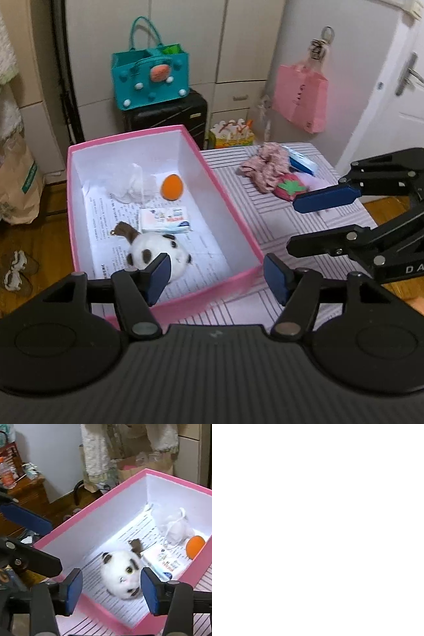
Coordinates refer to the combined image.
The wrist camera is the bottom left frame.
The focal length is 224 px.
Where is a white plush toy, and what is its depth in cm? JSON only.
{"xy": [122, 573], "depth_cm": 32.6}
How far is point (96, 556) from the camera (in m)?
0.442
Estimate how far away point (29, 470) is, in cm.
115.3
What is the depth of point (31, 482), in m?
1.095
